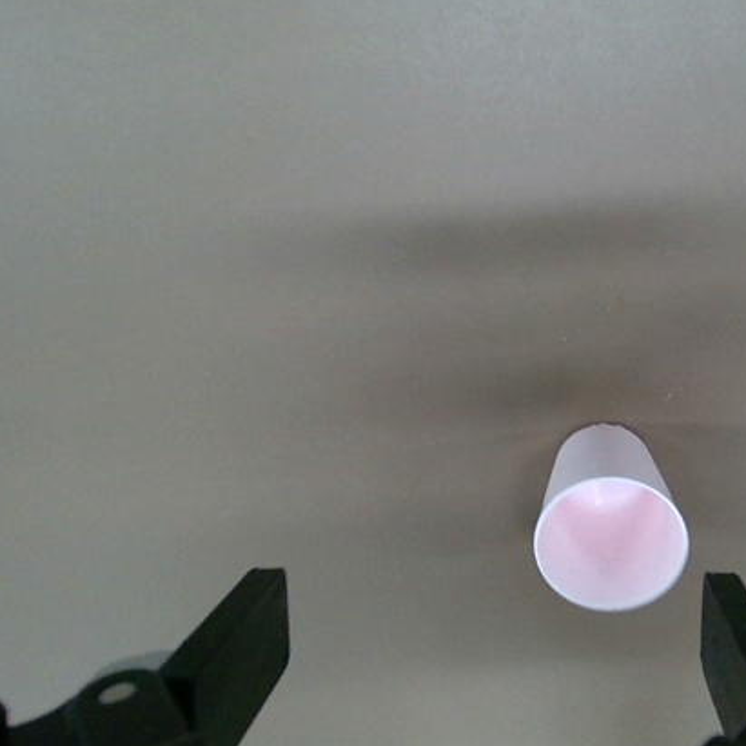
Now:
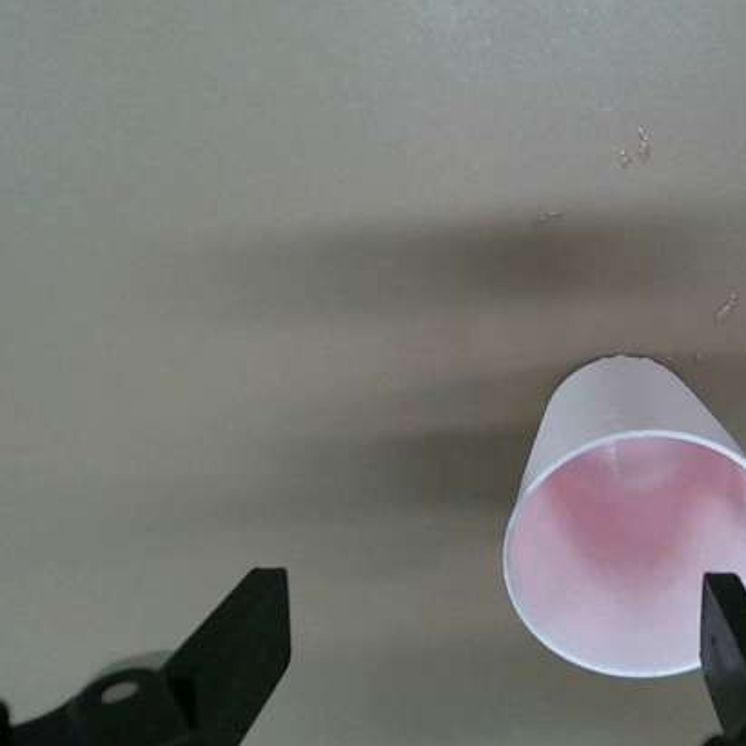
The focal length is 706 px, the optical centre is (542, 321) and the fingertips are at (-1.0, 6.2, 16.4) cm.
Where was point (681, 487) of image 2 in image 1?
[633, 512]
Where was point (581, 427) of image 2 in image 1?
[577, 472]
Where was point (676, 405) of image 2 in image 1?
[629, 463]
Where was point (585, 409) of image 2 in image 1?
[580, 461]
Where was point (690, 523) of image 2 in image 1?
[637, 536]
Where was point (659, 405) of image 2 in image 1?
[619, 463]
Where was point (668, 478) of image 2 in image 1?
[629, 503]
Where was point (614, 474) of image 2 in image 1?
[596, 500]
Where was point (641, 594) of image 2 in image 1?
[610, 569]
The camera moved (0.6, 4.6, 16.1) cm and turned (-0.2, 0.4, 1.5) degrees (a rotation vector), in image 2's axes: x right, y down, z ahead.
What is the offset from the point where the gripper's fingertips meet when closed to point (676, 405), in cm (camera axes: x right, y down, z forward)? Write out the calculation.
Same point in image 1: (629, 463)
Lens distortion: small
With the camera's turn undone = (629, 463) rotated by (0.2, -0.4, -1.5) degrees = (628, 458)
Shift in y = 458 - 405 = 53 px
Pixels from centre = 458 - 321 = 137 px
Depth = (focal length * move down - pixels from centre * move ahead) / shift = (706 * 4.6 - 137 * 16.1) / 53 = (3247.6 - 2205.7) / 53 = 1041.9 / 53 = 19.7 cm
Right of the camera = (x - centre x) * depth / focal length = (676 - 542) * 19.7 / 706 = 3.7 cm
Down from the camera = (y - centre y) * depth / focal length = (405 - 321) * 19.7 / 706 = 2.3 cm
From the fingertips = (right, down, depth) - fingertips = (3.7, 2.3, 19.7) - (-1.0, 6.2, 16.4) = (4.7, -3.9, 3.3) cm
Is that point where the fingertips would close? no
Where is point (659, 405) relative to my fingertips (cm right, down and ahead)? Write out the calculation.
Same point in image 1: (619, 463)
Lens distortion: small
With the camera's turn undone = (619, 463) rotated by (0.2, -0.4, -1.5) degrees = (618, 458)
Shift in y = 458 - 405 = 53 px
Pixels from centre = 458 - 321 = 137 px
Depth = (focal length * move down - pixels from centre * move ahead) / shift = (706 * 4.6 - 137 * 16.1) / 53 = (3247.6 - 2205.7) / 53 = 1041.9 / 53 = 19.7 cm
Right of the camera = (x - centre x) * depth / focal length = (659 - 542) * 19.7 / 706 = 3.3 cm
Down from the camera = (y - centre y) * depth / focal length = (405 - 321) * 19.7 / 706 = 2.3 cm
From the fingertips = (right, down, depth) - fingertips = (3.3, 2.3, 19.7) - (-1.0, 6.2, 16.4) = (4.3, -3.9, 3.3) cm
Is that point where the fingertips would close? no
